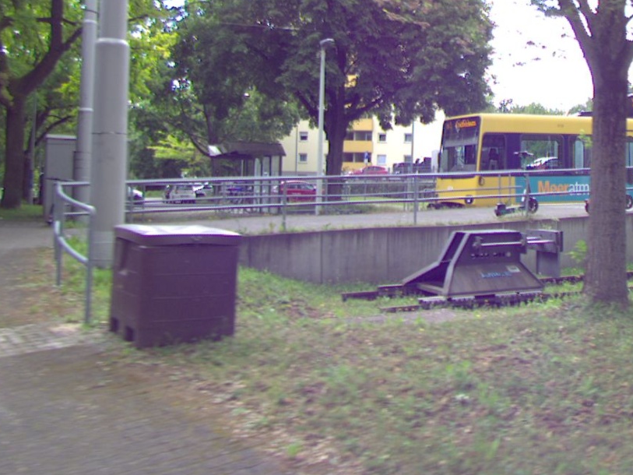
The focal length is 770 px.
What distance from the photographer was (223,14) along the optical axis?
27.3m

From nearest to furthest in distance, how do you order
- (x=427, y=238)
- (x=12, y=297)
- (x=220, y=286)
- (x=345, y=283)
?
(x=12, y=297) < (x=220, y=286) < (x=345, y=283) < (x=427, y=238)

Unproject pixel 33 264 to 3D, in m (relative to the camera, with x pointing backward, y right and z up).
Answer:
(-9.74, -3.31, -0.27)

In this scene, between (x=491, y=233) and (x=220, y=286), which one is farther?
(x=491, y=233)

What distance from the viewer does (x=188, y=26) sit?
3344cm

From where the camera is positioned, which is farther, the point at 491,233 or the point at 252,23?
the point at 252,23

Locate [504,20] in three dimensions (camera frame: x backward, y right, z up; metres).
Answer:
(-6.86, 1.74, 1.93)

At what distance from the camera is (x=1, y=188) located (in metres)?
29.1

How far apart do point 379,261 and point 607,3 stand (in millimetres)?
7956

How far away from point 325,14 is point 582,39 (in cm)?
2110

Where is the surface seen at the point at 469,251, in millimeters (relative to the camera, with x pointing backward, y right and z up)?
(-11280, 2267, -201)

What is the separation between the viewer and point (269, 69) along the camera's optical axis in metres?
31.3

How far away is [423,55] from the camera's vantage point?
2668cm

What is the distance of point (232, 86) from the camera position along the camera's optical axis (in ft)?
113

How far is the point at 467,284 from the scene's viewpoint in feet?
35.4

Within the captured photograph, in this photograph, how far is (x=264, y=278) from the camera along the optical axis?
11.3 m

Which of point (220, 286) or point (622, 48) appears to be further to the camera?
point (220, 286)

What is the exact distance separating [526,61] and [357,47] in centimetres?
2121

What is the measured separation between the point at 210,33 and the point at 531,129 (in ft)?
48.0

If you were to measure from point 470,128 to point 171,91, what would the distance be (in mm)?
41432

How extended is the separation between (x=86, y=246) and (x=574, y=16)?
4450 mm

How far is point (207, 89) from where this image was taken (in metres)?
33.9

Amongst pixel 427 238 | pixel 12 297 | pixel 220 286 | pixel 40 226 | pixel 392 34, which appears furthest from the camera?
pixel 392 34
